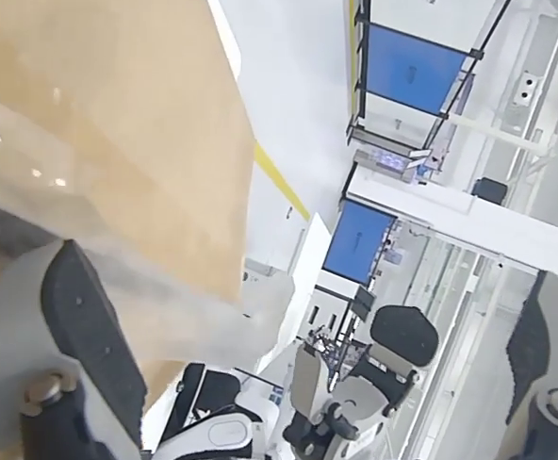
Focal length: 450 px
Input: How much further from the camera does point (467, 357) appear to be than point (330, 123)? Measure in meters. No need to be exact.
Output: Something like 4.0 m.
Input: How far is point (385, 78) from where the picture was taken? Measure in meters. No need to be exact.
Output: Approximately 4.9 m.
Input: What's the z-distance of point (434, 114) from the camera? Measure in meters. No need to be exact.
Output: Roughly 5.2 m.
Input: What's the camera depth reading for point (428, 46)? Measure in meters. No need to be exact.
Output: 4.0 m or so.
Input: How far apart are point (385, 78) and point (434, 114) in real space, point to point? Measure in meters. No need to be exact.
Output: Approximately 0.8 m.
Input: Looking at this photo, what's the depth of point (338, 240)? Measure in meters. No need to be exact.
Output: 7.8 m or so.
